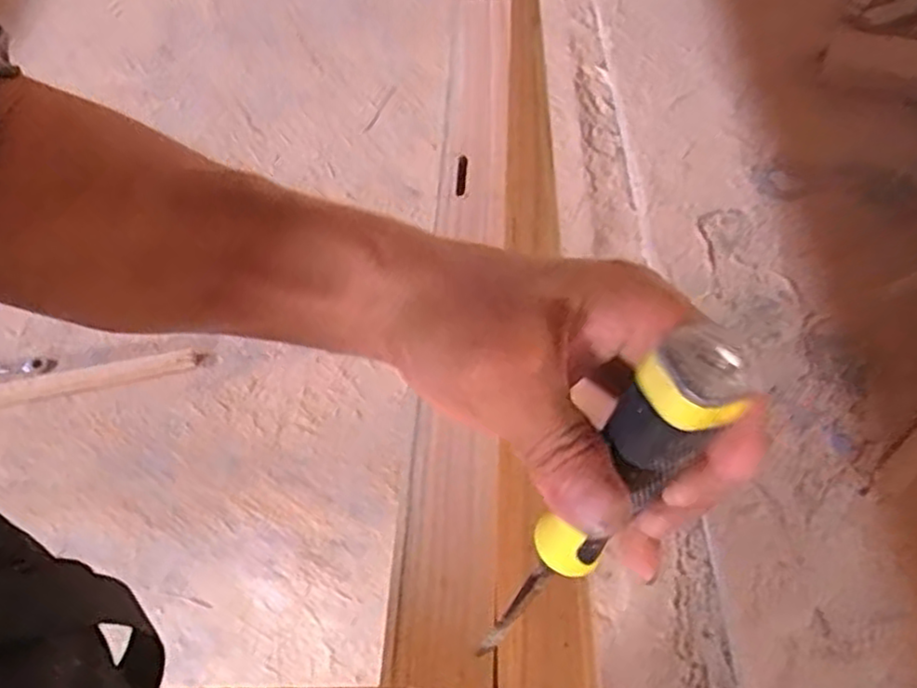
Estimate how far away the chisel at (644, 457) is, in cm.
27.2
